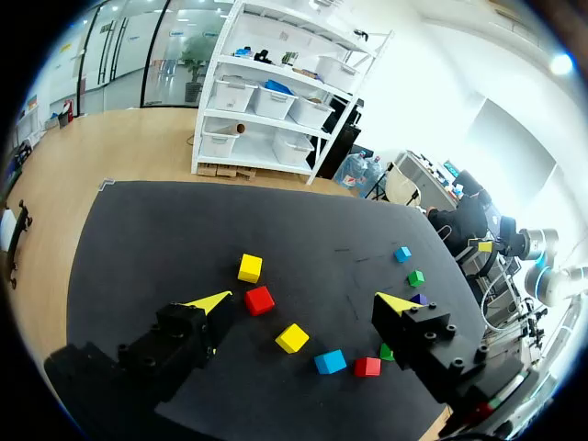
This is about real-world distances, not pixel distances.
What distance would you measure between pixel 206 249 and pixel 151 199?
0.16 meters

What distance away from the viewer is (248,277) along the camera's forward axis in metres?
0.27

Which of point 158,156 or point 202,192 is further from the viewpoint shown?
point 158,156

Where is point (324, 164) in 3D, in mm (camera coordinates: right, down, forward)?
(241, -656, 2048)

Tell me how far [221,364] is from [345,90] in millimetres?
1704

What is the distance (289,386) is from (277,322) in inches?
3.98

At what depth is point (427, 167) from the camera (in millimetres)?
2372

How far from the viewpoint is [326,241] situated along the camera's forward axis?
415mm

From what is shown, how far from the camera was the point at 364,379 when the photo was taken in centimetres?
23.1

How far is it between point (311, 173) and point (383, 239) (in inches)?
57.87

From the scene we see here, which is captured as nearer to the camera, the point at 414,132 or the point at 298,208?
the point at 298,208

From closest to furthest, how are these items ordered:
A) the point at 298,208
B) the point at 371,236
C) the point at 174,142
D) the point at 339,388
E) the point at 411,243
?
the point at 339,388
the point at 298,208
the point at 371,236
the point at 411,243
the point at 174,142

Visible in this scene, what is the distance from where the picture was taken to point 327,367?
20.6 cm

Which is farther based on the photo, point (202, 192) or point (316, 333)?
point (202, 192)

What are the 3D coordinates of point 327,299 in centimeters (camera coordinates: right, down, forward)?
(4.3, 13.0, 31.9)

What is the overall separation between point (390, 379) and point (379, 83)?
275.3 cm

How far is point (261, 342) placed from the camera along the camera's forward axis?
0.745 feet

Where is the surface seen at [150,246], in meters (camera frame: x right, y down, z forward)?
(-0.244, 0.035, 0.237)

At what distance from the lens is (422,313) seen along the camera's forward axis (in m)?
0.06

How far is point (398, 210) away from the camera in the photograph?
697 millimetres

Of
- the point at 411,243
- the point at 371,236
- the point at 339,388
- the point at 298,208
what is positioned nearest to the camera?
the point at 339,388

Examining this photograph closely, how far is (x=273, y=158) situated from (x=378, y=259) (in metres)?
1.50

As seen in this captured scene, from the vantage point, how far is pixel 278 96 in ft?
3.83
